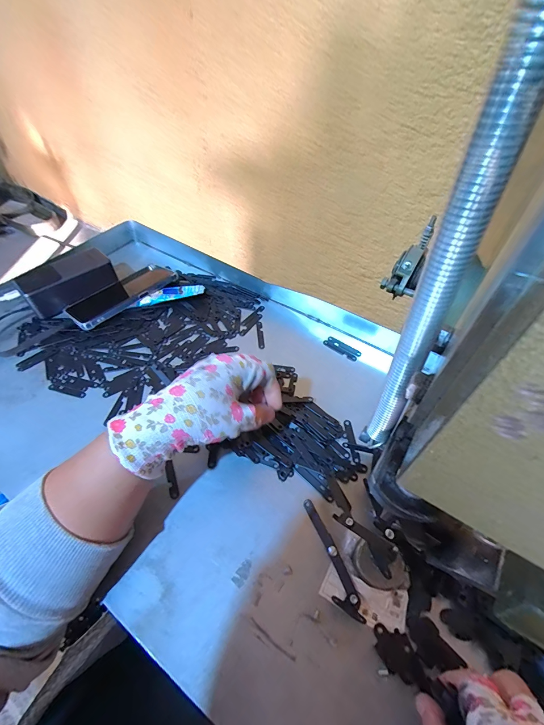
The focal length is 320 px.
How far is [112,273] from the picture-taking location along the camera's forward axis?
0.512 m

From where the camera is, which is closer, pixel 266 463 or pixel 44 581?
pixel 44 581

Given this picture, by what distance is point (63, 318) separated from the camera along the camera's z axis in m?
0.477

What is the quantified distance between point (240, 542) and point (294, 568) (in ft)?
0.174

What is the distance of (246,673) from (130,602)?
0.107 meters

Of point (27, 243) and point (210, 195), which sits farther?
point (27, 243)

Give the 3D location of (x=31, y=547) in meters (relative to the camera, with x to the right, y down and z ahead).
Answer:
(-0.168, 0.130, 0.225)

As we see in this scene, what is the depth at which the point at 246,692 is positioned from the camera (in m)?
0.231

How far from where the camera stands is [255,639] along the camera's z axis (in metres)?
0.250

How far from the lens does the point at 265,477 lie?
1.090 feet

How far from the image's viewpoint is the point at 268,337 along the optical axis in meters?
0.459

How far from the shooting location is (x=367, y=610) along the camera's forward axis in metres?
0.262

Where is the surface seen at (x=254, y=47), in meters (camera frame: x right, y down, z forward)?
(-0.060, -1.052, 1.073)

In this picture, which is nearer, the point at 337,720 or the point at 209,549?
the point at 337,720

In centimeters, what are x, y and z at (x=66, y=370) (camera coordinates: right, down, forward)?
(-26.8, 1.1, 41.9)

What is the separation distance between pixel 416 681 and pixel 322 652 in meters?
0.068

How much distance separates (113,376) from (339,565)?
33.6 cm

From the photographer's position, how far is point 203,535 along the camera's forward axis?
0.975 feet

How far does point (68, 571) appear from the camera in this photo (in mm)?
231

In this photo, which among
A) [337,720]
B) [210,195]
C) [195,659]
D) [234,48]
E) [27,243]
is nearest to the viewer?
[337,720]

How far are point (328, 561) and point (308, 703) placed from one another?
9.0cm

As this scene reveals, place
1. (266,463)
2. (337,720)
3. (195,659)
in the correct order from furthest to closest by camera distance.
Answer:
1. (266,463)
2. (195,659)
3. (337,720)

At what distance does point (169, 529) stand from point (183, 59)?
141.2 cm
